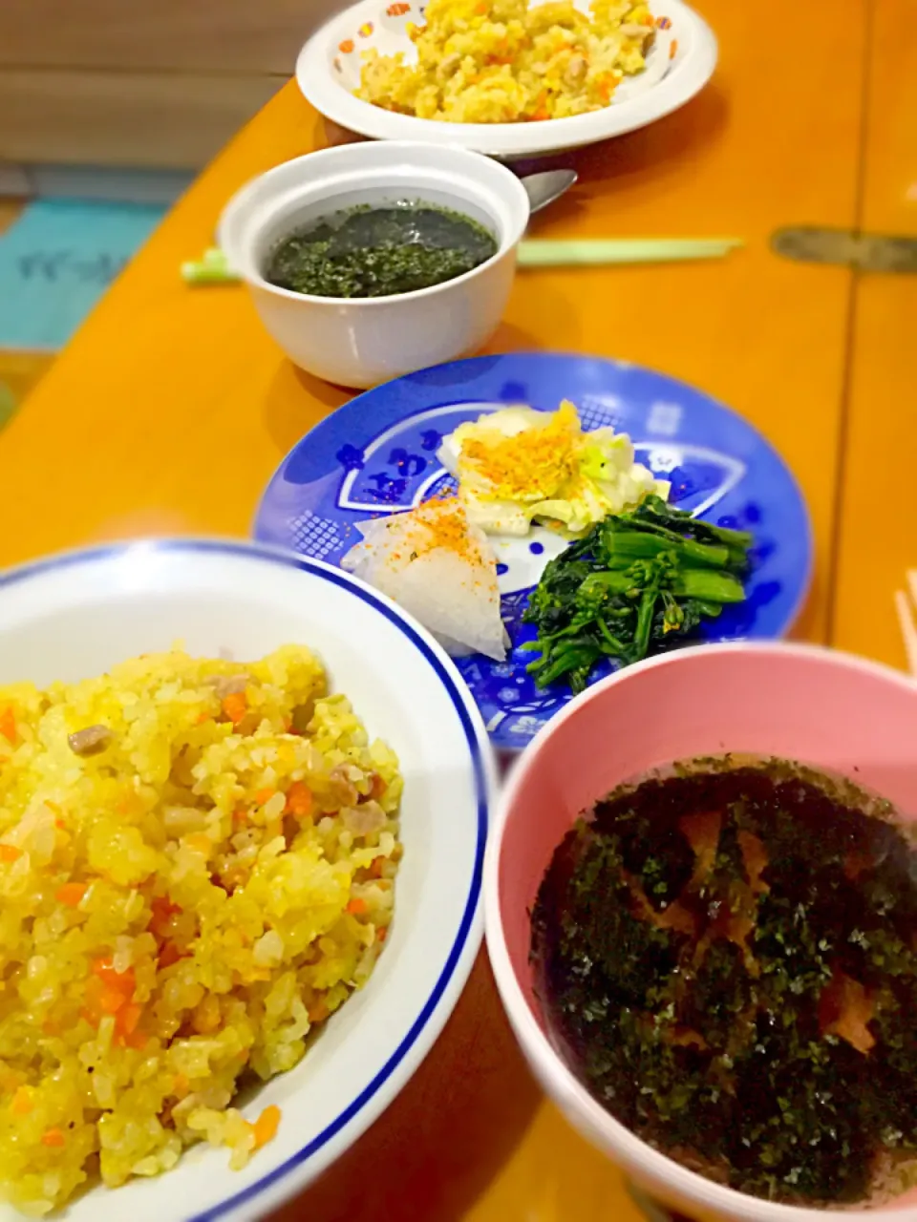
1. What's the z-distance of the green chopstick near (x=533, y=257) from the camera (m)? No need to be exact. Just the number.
0.56
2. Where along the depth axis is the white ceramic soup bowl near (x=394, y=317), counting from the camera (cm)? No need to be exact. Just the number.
47
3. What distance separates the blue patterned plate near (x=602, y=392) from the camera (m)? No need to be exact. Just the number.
0.49
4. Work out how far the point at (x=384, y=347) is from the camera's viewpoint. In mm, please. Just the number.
483
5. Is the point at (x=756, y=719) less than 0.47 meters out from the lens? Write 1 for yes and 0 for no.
1
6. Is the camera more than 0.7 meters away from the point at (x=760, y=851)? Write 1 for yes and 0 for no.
0
